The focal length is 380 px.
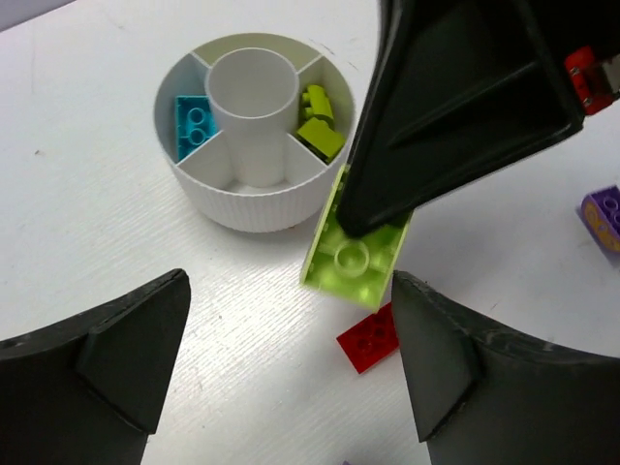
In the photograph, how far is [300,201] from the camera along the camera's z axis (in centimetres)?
27.6

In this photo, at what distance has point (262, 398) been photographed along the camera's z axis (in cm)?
29.5

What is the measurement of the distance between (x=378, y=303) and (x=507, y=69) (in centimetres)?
9.0

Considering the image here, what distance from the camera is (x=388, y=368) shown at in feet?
1.004

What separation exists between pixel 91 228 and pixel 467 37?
0.331 metres

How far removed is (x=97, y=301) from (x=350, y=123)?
0.825 ft

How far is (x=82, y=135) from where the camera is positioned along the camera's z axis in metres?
0.373

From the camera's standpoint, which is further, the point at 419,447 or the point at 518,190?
the point at 518,190

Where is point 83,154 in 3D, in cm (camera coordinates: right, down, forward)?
(-21.2, -7.9, 36.5)

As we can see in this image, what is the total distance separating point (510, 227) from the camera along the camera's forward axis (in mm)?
356

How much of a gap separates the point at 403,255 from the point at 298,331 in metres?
0.116

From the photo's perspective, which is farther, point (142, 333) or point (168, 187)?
point (168, 187)

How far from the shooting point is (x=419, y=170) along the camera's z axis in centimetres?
13.6

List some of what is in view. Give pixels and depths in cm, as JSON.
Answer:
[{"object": "white round dish", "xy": [254, 199], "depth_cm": 25.5}, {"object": "cyan lego", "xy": [194, 121], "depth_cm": 30.9}]

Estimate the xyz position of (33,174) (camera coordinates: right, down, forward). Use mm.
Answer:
(-254, -58, 355)

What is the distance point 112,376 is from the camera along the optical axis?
0.091 m

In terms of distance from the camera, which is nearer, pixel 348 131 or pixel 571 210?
pixel 348 131

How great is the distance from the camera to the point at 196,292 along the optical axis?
0.323 m
